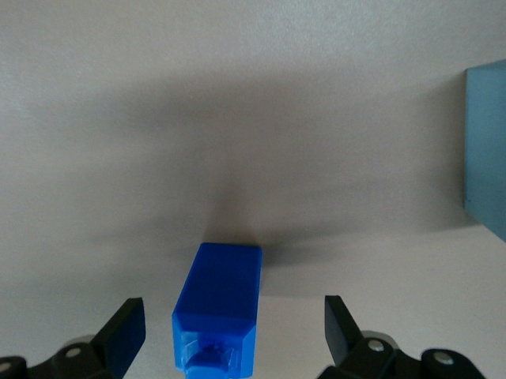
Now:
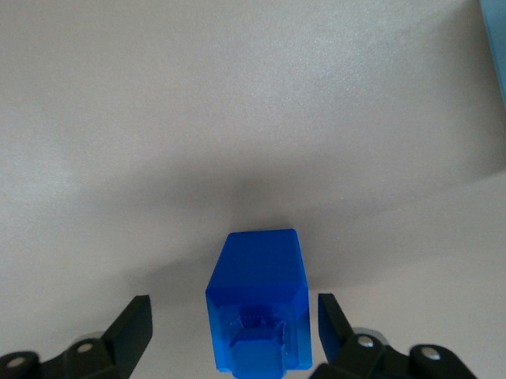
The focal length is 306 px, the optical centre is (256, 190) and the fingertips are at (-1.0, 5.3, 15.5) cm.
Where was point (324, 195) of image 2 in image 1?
[291, 223]
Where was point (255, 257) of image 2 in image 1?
[220, 280]
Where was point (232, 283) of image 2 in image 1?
[196, 310]
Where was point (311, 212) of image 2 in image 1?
[277, 238]
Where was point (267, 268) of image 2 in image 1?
[228, 296]
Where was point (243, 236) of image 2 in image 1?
[214, 248]
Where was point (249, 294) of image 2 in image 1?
[208, 324]
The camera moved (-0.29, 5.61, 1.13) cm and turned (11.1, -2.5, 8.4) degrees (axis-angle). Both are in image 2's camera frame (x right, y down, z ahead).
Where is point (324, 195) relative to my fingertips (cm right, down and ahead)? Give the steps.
Match in image 1: (291, 223)
Lens distortion: small
With the camera's turn undone = (291, 223) rotated by (-11.1, 2.5, -8.4) degrees = (315, 278)
Parallax in y = 278 − 195 = 83 px
Pixels from centre = 278 − 190 = 88 px
Depth = (focal length × move down − pixels from centre × move ahead) / parallax = (306 × 5.61 − 88 × 1.13) / 83 = (1716.66 − 99.44) / 83 = 1617.22 / 83 = 19.5 cm
Right of the camera = (x − centre x) × depth / focal length = (324 − 256) × 19.5 / 306 = 4.3 cm
Down from the camera = (y − centre y) × depth / focal length = (195 − 190) × 19.5 / 306 = 0.3 cm
Offset = (right, down, depth) − fingertips = (4.3, 0.3, 19.5) − (-1.0, 5.3, 15.5) = (5.3, -5.0, 4.0) cm
Would closing now pinch that exact spot? no
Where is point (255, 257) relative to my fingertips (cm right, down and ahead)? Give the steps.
Match in image 1: (220, 280)
Lens distortion: small
With the camera's turn undone = (220, 280) rotated by (-11.1, 2.5, -8.4) degrees = (250, 352)
Parallax in y = 352 − 257 = 95 px
Pixels from centre = 352 − 190 = 162 px
Depth = (focal length × move down − pixels from centre × move ahead) / parallax = (306 × 5.61 − 162 × 1.13) / 95 = (1716.66 − 183.06) / 95 = 1533.6 / 95 = 16.1 cm
Right of the camera = (x − centre x) × depth / focal length = (255 − 256) × 16.1 / 306 = -0.1 cm
Down from the camera = (y − centre y) × depth / focal length = (257 − 190) × 16.1 / 306 = 3.5 cm
Offset = (right, down, depth) − fingertips = (-0.1, 3.5, 16.1) − (-1.0, 5.3, 15.5) = (0.9, -1.8, 0.6) cm
Would closing now pinch that exact spot? maybe
